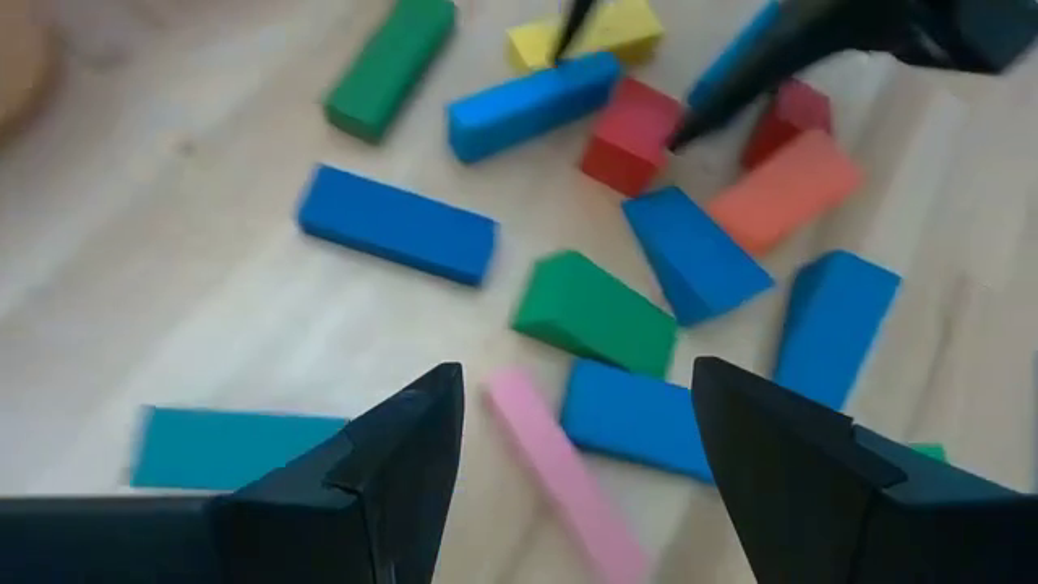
I'm trying to figure out the layout here. Is the green block seen at x=581, y=313 on the left or the right of the blue bar block seen at x=362, y=213 in the photo?
Answer: right
To be placed on the blue bar block seen at x=362, y=213, does the green block seen at x=581, y=313 have to go down or up in the frame?
Answer: up
Does the blue bar block seen at x=362, y=213 have a width below 39 mm?
Answer: yes
